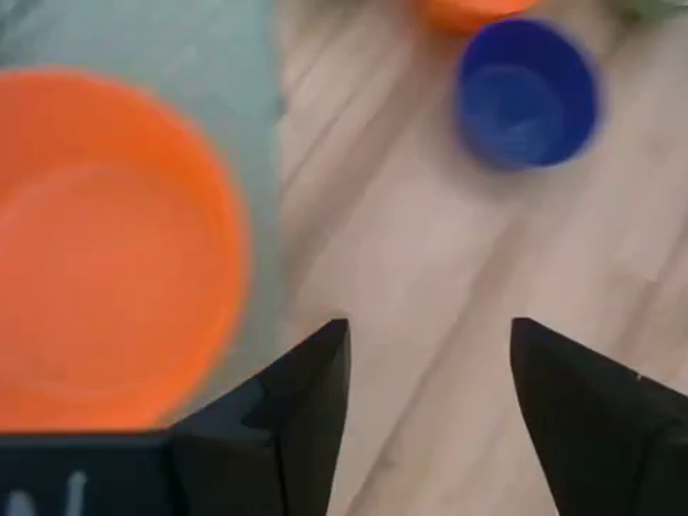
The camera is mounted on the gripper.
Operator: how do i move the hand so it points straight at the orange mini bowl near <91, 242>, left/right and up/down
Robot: left by 12.6 centimeters / up by 0.2 centimeters
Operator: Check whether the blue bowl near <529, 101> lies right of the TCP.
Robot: yep
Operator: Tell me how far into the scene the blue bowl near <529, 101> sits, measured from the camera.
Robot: about 38.0 centimeters
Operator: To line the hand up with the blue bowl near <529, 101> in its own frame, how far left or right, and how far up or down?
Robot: right by 10.2 centimeters / up by 5.1 centimeters
